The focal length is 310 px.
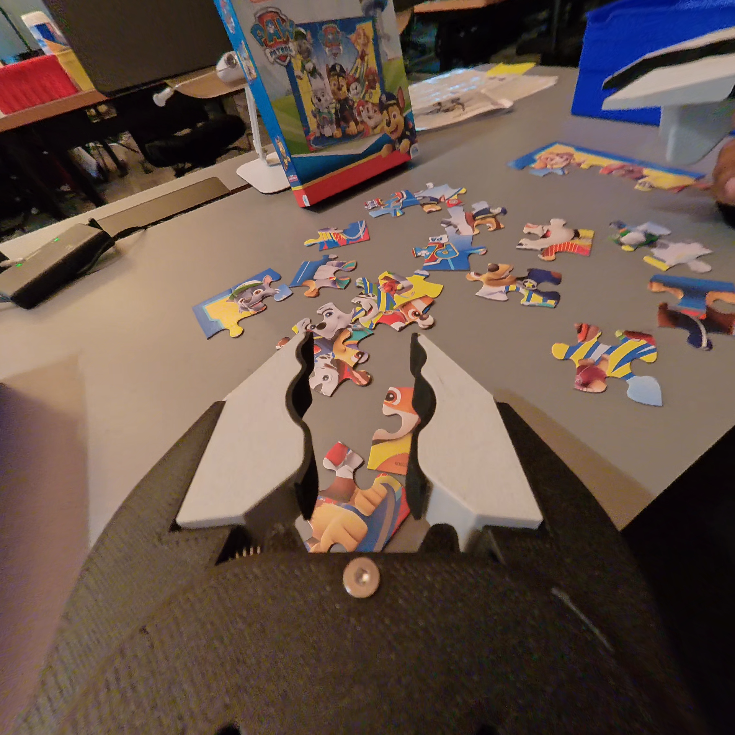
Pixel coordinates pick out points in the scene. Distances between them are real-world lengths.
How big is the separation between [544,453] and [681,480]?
143mm

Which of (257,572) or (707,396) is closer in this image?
(257,572)

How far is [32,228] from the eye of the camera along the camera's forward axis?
227.5cm

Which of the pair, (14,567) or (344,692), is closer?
(344,692)

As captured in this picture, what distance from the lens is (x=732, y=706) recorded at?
121 millimetres

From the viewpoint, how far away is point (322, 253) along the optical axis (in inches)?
13.15

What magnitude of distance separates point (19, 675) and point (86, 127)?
1877mm

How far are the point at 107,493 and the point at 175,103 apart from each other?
223.4 centimetres

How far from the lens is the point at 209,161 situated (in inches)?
71.74

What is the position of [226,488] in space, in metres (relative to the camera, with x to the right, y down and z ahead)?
(-0.031, 0.027, 0.068)

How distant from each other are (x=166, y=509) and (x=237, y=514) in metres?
0.015

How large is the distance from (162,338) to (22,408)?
119mm

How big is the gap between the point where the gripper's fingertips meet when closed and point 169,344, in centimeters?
21.8

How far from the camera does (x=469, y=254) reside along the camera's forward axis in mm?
290

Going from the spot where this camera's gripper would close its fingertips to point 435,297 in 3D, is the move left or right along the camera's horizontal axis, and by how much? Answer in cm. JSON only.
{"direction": "right", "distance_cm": 5.7}

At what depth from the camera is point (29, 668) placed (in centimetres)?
14.7

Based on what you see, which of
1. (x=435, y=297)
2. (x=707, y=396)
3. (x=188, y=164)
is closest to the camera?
(x=707, y=396)

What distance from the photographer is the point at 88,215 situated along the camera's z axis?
0.517 meters

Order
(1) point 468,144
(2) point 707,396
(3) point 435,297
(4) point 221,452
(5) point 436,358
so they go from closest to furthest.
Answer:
(4) point 221,452
(5) point 436,358
(2) point 707,396
(3) point 435,297
(1) point 468,144

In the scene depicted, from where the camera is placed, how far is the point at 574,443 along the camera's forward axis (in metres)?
0.170

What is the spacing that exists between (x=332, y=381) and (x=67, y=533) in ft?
0.598

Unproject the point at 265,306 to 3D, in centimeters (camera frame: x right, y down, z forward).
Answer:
(-9.6, -5.7, 29.0)

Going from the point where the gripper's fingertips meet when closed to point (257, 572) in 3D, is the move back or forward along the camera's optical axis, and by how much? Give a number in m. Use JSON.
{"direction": "back", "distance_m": 0.102}

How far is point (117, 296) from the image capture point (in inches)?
13.56

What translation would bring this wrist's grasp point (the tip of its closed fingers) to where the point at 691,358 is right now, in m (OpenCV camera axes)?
(0.200, 0.009, 0.038)

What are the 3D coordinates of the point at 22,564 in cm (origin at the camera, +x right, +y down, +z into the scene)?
(-19.9, 11.3, 17.7)

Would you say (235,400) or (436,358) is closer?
(235,400)
